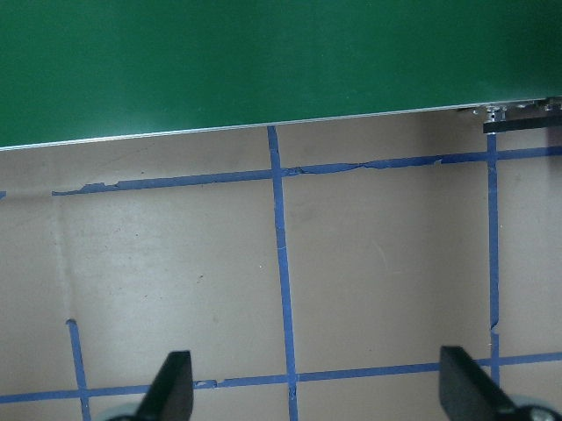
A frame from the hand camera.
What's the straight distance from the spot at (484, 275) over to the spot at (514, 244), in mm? 48
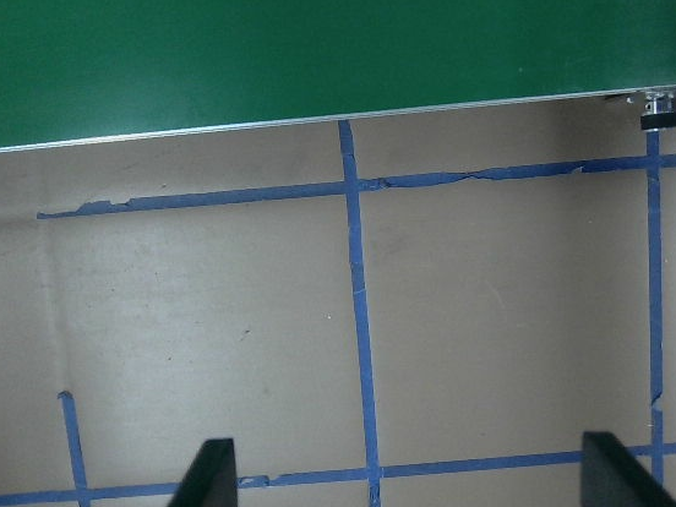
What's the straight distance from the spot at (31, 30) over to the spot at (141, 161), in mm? 116
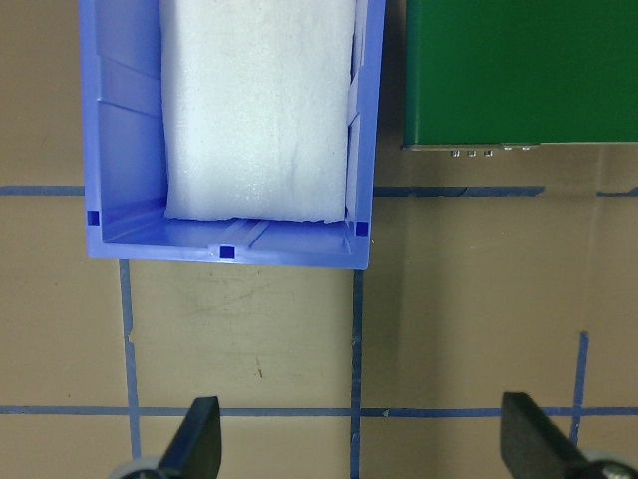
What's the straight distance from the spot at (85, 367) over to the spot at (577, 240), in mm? 530
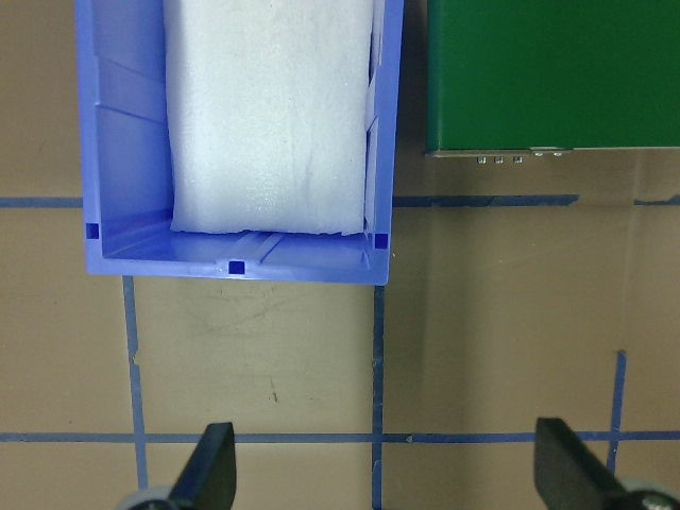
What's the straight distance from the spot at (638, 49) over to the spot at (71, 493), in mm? 657
